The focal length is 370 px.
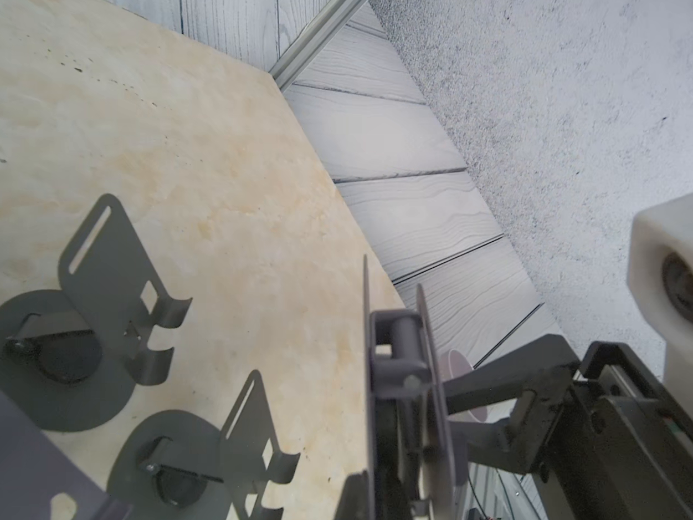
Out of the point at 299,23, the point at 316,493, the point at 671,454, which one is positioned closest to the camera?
the point at 671,454

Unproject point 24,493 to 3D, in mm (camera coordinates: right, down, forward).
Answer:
(-121, 82, 142)

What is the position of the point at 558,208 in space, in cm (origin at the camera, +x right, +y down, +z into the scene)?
(34.4, -7.6, 59.2)

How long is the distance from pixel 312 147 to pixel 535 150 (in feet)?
1.261

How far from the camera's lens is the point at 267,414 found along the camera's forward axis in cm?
23.8

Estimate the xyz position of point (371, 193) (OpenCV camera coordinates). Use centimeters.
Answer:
(5.1, -11.4, 70.4)

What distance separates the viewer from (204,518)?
24.2 centimetres

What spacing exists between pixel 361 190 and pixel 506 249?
0.918 feet

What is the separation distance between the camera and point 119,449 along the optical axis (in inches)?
8.87

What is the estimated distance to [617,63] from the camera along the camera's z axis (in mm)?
535

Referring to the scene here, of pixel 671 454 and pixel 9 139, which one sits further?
pixel 9 139

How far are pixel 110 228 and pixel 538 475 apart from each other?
21.7 cm

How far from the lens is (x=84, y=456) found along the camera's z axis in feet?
0.690

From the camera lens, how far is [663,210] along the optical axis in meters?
0.093

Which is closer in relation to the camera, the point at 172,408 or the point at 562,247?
the point at 172,408

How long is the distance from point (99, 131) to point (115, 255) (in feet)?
0.691

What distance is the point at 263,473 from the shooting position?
0.234 m

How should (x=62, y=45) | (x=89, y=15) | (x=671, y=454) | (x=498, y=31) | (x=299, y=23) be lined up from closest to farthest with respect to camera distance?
(x=671, y=454)
(x=62, y=45)
(x=89, y=15)
(x=498, y=31)
(x=299, y=23)

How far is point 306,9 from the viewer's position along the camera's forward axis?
66.5 centimetres

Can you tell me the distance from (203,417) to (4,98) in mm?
257

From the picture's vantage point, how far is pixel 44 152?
283mm

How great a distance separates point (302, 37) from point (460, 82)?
0.296m

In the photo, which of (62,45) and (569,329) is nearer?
(62,45)
